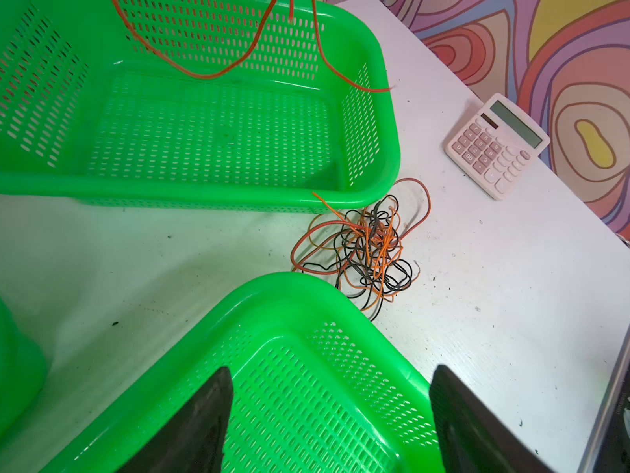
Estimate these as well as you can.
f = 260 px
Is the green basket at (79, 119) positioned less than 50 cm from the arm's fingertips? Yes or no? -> yes
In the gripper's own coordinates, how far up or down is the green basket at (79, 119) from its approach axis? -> 6.1 cm up
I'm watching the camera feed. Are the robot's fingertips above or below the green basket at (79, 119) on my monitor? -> below
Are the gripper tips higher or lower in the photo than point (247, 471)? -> higher
